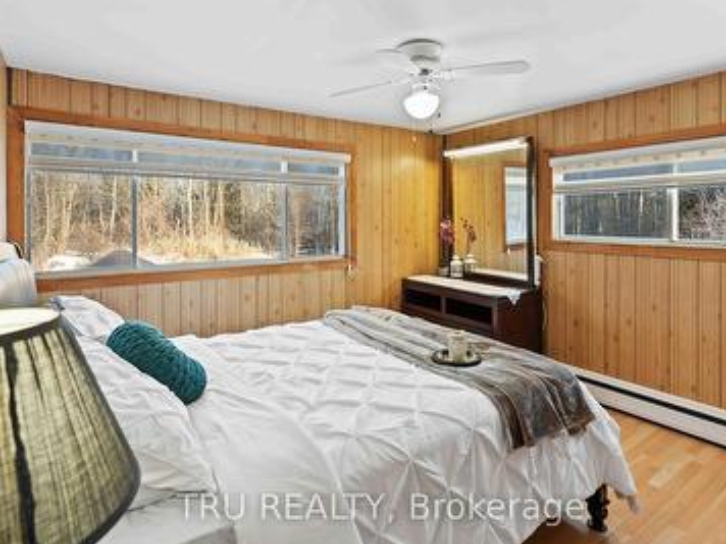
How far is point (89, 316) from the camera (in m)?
2.389
